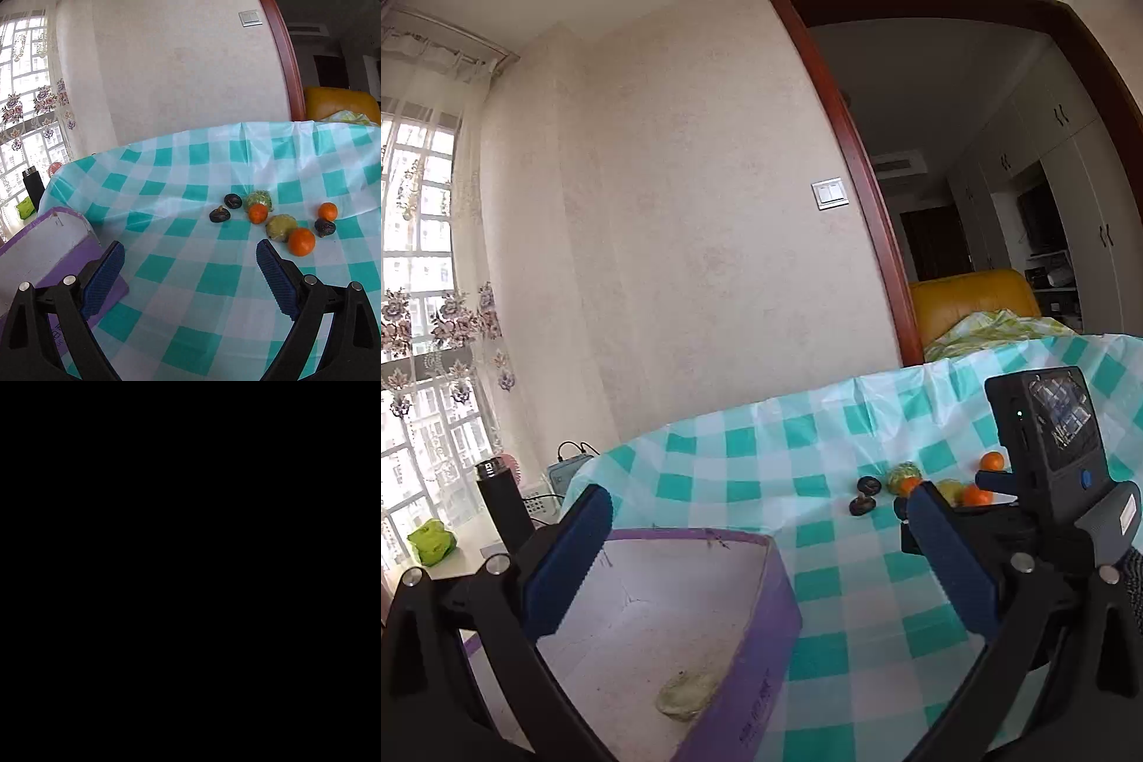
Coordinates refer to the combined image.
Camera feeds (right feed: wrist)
Compute the depth of the purple-rimmed box at [764, 593] in camera coordinates. In cm, please.
Answer:
24.8
In the actual world, the purple-rimmed box at [764, 593] is how far from the surface at [486, 225]? In cm, please.
Answer:
133.5
How far is the pale green wrapped fruit at [688, 692] away from the black flask at [500, 504]? In cm, please.
Answer:
40.1
Looking at this photo, what's the depth of the pale green wrapped fruit at [688, 692]? In cm, please.
Answer:
22.1
